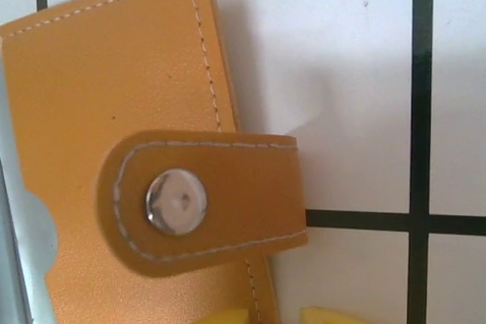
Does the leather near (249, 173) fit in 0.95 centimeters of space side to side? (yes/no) no
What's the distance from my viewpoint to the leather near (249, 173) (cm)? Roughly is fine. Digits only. 7
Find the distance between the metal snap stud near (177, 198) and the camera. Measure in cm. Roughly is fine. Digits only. 6
